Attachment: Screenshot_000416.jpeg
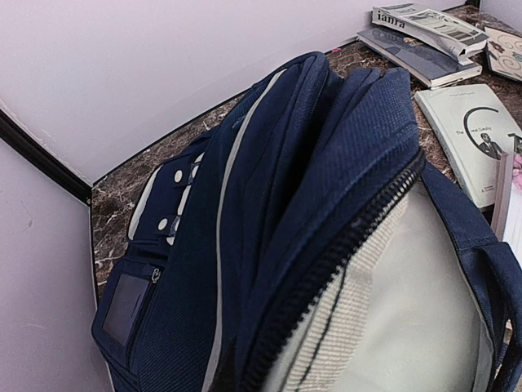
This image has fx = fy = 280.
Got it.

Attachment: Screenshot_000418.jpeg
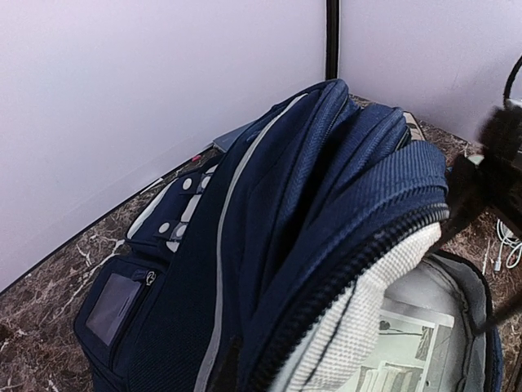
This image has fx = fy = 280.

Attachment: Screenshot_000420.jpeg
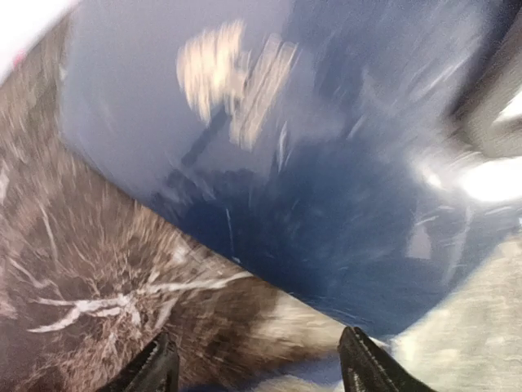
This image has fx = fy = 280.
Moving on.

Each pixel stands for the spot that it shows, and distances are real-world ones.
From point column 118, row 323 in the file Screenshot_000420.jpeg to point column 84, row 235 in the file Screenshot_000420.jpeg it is 5.3 cm.
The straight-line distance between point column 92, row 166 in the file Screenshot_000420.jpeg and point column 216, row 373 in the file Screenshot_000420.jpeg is 13.6 cm.
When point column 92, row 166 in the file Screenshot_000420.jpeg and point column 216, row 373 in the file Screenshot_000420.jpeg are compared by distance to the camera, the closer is point column 216, row 373 in the file Screenshot_000420.jpeg.
